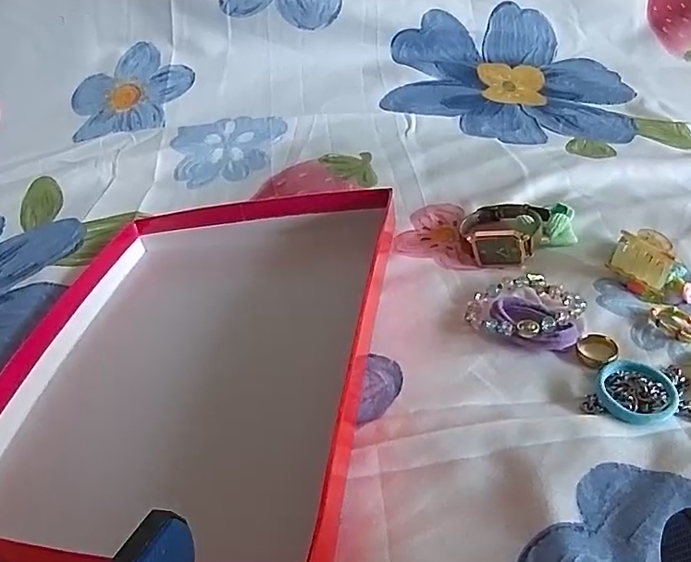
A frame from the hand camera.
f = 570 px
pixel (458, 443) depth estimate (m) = 0.23
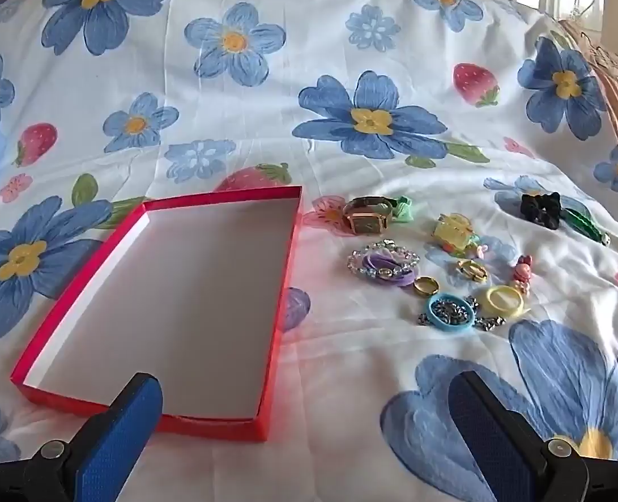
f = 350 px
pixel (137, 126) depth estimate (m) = 0.54
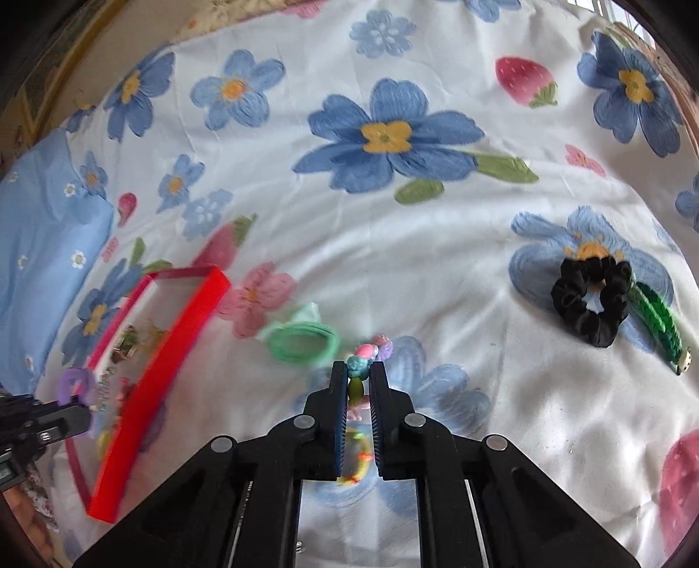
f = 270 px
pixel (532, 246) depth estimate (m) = 0.18
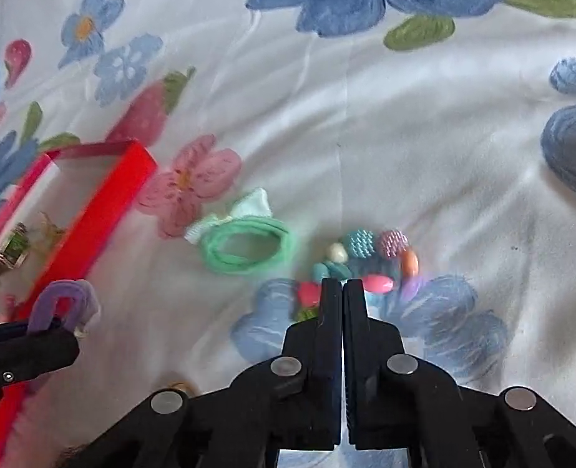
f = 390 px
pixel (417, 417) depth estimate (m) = 0.07
